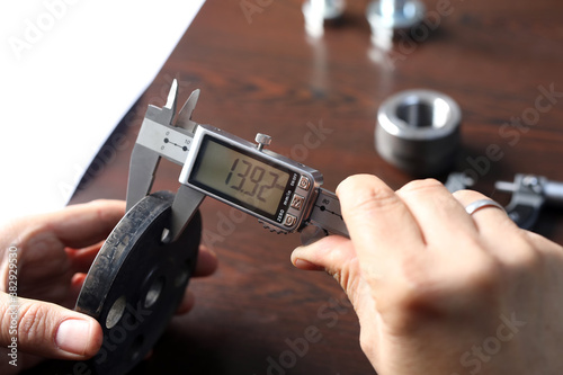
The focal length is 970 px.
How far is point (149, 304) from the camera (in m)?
0.502
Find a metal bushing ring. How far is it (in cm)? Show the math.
Location: (419, 132)
Endpoints: (384, 101), (454, 162)
Size in pixels = sqrt((454 - 384)^2 + (162 - 101)^2) = 93 px
Real size ≈ 5.8 cm
Depth = focal length * real size / size in pixels = 970 * 5.8 / 93 = 60.5 cm
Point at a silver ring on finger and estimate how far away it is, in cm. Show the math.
Location: (482, 205)
Endpoints: (465, 207), (503, 207)
Size in pixels = 503 - 465 = 38 px
Real size ≈ 1.7 cm
Depth = focal length * real size / size in pixels = 970 * 1.7 / 38 = 43.4 cm
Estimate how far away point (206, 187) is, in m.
0.469
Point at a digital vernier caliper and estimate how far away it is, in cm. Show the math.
Location: (229, 175)
Endpoints: (136, 141), (343, 222)
Size in pixels = sqrt((343 - 136)^2 + (222 - 141)^2) = 222 px
Real size ≈ 10.7 cm
Depth = focal length * real size / size in pixels = 970 * 10.7 / 222 = 46.8 cm
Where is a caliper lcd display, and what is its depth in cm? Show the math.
Location: (241, 178)
Endpoints: (197, 157), (286, 199)
Size in pixels = sqrt((286 - 197)^2 + (199 - 157)^2) = 98 px
Real size ≈ 4.7 cm
Depth = focal length * real size / size in pixels = 970 * 4.7 / 98 = 46.5 cm
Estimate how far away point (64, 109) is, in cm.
70.3
